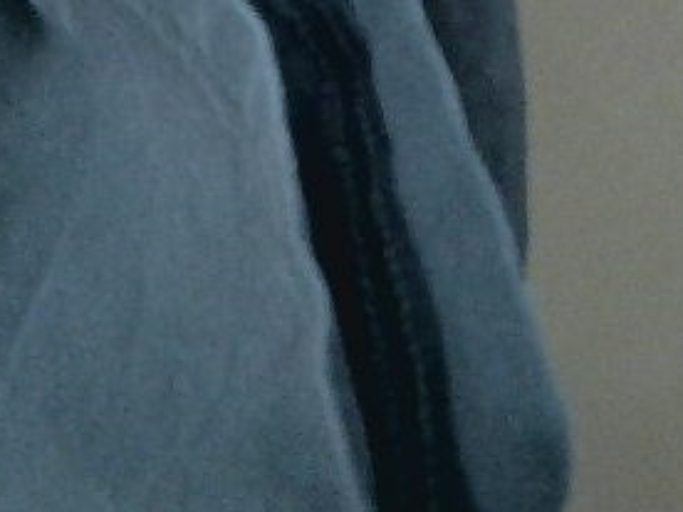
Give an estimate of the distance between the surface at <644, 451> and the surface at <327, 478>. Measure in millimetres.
47
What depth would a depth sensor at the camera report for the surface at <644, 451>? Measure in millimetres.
162
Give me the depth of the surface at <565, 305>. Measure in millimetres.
170
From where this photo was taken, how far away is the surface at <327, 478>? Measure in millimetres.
177
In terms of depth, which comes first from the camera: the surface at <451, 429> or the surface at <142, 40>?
surface at <451, 429>
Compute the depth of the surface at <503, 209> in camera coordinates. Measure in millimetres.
150
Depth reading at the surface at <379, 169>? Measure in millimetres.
163
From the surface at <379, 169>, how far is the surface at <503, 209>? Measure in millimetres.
21
